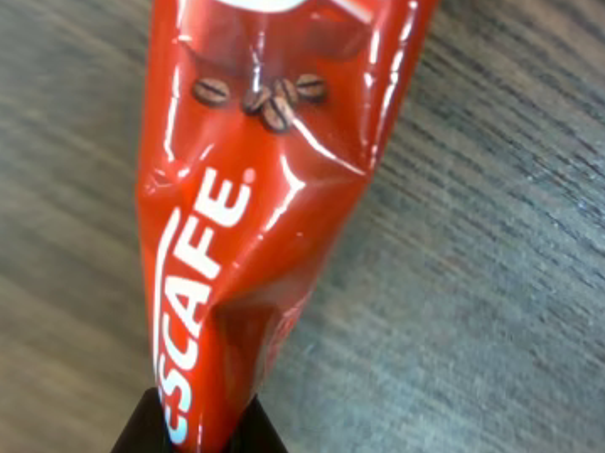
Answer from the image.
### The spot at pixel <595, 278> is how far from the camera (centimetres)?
9.2 cm, roughly.

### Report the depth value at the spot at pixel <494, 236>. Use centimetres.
8.9 cm or so.

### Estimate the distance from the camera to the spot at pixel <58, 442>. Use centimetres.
It's about 11.2 cm away.

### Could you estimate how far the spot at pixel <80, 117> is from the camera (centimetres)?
Approximately 7.8 cm.

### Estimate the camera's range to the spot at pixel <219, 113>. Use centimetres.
The spot at pixel <219, 113> sits about 6.5 cm away.

